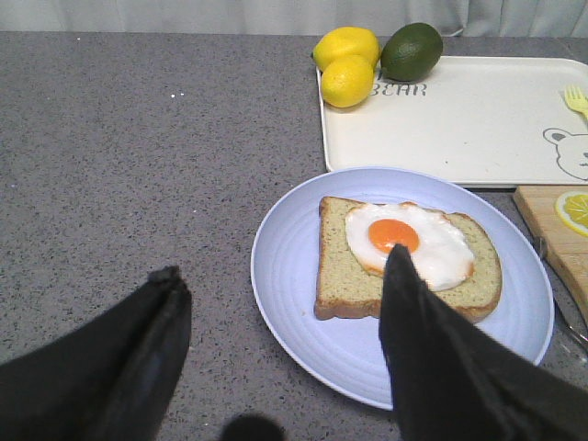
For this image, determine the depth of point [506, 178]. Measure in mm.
Roughly 463 mm from the viewpoint.
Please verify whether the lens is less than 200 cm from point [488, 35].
Yes
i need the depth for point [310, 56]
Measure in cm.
I'd say 65.4 cm.
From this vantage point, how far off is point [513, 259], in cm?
It's about 36.7 cm away.
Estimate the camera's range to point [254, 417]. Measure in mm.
Its depth is about 293 mm.
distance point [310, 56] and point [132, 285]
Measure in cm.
I get 42.9 cm.
